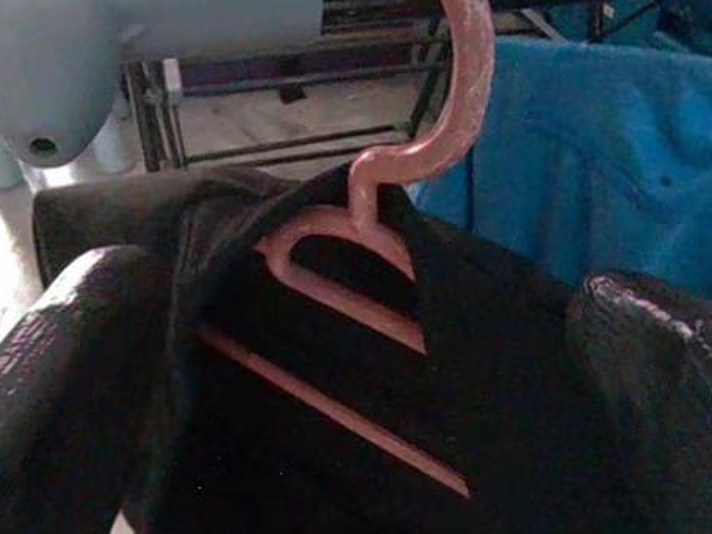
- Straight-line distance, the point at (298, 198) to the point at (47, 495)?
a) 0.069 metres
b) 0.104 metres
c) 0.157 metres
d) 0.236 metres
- b
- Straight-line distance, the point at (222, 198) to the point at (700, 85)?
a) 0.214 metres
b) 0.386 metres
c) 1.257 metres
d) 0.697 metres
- a
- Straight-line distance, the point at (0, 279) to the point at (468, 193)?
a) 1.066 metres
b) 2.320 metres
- a
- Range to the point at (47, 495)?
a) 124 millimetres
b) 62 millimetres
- b
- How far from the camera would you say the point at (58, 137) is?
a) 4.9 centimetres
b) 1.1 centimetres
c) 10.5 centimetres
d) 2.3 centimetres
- c
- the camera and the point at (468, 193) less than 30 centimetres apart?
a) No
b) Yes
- a
